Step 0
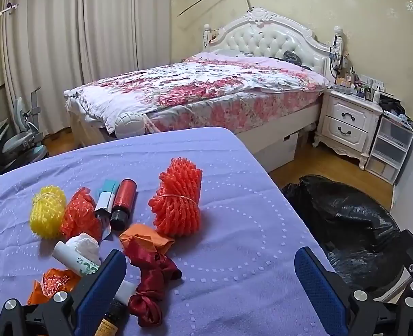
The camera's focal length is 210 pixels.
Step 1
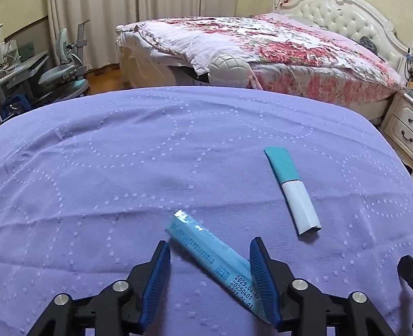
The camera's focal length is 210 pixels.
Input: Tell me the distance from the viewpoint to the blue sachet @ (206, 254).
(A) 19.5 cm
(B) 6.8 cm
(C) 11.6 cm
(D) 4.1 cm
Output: C
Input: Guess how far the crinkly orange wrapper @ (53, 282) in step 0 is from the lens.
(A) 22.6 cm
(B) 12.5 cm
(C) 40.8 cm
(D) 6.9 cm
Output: B
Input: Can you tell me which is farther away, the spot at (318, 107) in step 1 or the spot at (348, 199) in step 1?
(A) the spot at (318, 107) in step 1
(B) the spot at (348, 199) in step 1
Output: A
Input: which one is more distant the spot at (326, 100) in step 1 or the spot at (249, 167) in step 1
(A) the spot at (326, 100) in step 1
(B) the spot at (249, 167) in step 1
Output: A
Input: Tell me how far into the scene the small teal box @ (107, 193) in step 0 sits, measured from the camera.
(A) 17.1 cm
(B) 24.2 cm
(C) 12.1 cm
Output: B
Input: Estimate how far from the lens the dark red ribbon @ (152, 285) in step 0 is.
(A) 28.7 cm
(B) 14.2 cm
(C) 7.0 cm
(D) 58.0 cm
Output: B
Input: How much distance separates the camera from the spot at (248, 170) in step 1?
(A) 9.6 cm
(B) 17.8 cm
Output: B
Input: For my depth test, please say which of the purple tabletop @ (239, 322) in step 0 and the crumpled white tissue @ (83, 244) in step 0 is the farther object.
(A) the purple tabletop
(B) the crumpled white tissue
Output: B
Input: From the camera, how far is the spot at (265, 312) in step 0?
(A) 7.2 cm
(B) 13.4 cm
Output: B
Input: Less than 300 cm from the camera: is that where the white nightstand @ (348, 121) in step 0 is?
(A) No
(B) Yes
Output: B
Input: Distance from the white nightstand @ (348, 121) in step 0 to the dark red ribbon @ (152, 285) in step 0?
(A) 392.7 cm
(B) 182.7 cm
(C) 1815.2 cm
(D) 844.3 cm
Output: B
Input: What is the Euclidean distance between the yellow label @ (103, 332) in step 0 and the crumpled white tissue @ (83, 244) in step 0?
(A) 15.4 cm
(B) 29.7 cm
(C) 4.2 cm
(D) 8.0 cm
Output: D
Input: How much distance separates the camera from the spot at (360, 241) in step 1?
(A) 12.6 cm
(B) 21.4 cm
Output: A
